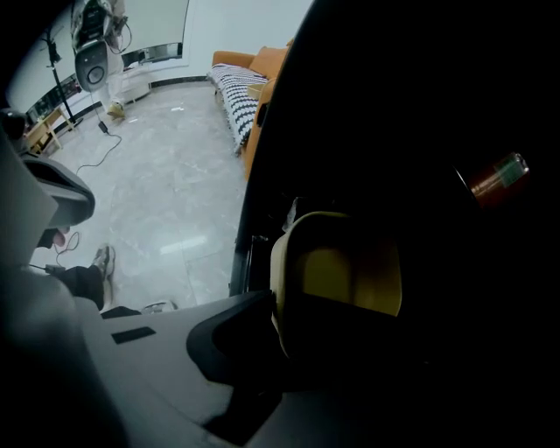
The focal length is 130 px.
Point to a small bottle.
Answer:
[496, 177]

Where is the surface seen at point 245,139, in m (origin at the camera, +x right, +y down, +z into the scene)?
(-0.110, -0.286, 0.398)

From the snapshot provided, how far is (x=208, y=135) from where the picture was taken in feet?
2.586

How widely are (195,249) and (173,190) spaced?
13.50 inches

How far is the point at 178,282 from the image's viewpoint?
1.412 ft

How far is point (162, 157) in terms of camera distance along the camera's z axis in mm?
608

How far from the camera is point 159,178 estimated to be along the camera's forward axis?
1.837 feet

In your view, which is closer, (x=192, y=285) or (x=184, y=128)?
(x=192, y=285)

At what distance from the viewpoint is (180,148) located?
0.674 m

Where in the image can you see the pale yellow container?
(337, 271)

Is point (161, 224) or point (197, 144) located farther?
point (197, 144)

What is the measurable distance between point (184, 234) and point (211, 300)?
0.305 metres

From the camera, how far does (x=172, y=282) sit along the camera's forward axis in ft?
1.388

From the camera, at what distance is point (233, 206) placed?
24.99 inches

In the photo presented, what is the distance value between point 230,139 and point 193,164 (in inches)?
13.71

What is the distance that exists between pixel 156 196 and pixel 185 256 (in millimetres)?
361

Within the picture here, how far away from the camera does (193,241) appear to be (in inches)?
20.14

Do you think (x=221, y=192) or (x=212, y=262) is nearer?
(x=212, y=262)

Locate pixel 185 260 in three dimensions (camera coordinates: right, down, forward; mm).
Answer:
(-385, 152, 472)
